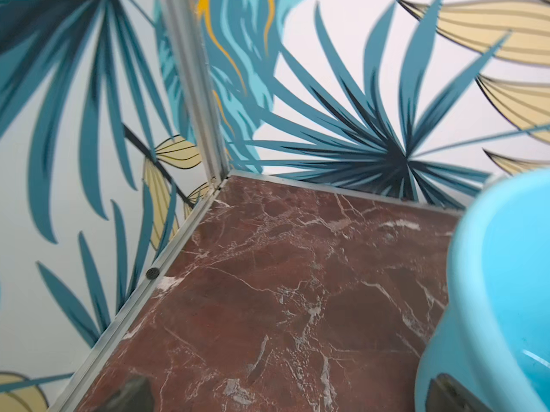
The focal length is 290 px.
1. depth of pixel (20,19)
~24.6 centimeters.
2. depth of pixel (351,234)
~39.3 centimeters.
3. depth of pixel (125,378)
~28.3 centimeters.
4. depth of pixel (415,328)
~29.4 centimeters.
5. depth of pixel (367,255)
~36.6 centimeters.
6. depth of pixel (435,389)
~8.5 centimeters.
